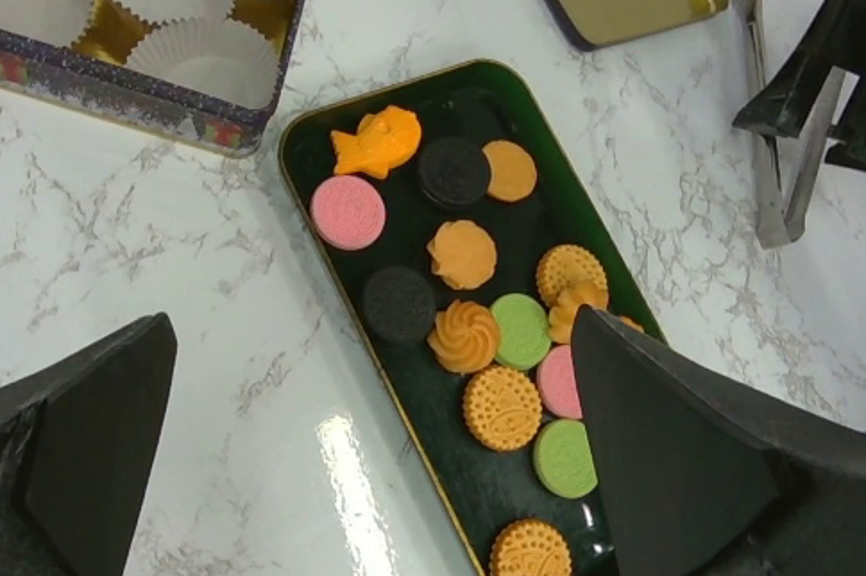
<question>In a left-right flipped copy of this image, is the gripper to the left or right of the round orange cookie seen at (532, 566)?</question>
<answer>right</answer>
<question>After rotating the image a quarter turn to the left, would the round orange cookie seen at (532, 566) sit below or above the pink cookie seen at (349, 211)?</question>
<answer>above</answer>
